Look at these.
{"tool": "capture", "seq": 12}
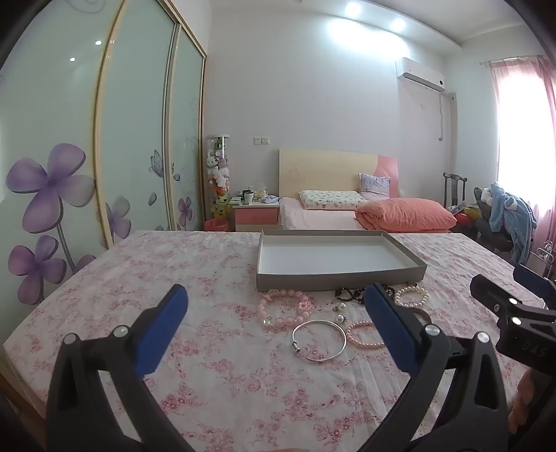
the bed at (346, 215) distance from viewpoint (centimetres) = 181
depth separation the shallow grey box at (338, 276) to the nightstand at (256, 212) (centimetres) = 180
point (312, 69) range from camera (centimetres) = 199
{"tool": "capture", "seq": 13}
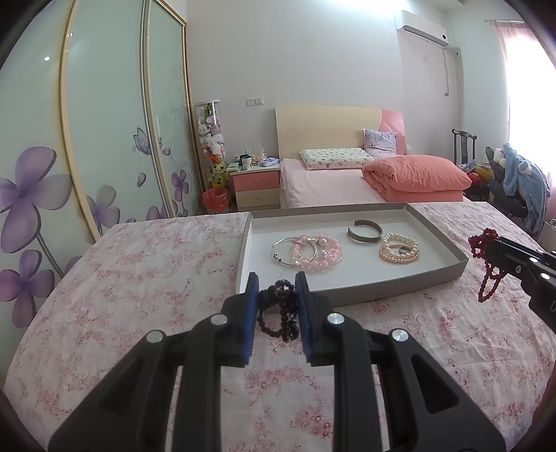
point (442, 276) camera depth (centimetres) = 22
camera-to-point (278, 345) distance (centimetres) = 19
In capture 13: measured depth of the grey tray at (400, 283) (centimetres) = 21
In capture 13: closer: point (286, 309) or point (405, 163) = point (286, 309)
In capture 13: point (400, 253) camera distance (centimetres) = 30
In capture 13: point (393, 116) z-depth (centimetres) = 193
